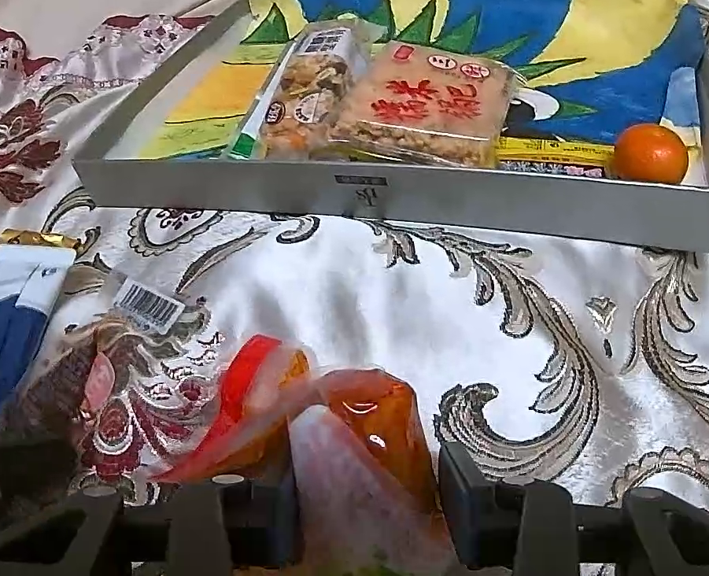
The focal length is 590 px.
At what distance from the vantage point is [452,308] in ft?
0.740

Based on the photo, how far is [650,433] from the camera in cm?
18.5

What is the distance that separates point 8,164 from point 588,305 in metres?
0.365

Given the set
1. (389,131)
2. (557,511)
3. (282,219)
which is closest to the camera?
(557,511)

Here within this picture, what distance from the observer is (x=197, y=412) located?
0.673ft

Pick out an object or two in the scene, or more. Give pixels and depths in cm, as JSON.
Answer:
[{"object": "yellow packet", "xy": [555, 156], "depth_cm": 26.8}, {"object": "grey tray", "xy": [445, 201], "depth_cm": 25.5}, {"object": "orange sachet", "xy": [374, 433], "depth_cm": 12.8}, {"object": "flowered bedspread", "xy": [524, 323], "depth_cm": 21.9}, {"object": "tangerine", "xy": [650, 152], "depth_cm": 22.7}, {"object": "rice cake pack", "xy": [430, 109], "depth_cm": 26.6}]

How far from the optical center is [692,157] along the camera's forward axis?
10.25 inches

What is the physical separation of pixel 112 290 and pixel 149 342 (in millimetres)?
61

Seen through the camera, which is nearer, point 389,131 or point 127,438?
point 127,438

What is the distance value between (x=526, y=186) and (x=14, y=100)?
0.462 meters

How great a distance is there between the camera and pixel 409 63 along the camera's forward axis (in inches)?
11.83

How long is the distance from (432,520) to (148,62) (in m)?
0.461

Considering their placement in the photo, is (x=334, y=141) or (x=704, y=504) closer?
(x=704, y=504)

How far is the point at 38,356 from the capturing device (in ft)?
0.741

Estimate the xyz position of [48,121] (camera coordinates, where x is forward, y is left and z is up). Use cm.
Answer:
(37.9, 22.5, 12.4)

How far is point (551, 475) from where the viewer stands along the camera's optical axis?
17.7cm

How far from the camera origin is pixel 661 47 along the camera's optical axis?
331 mm

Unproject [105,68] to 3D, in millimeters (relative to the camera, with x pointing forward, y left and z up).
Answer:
(448, 213, 189)
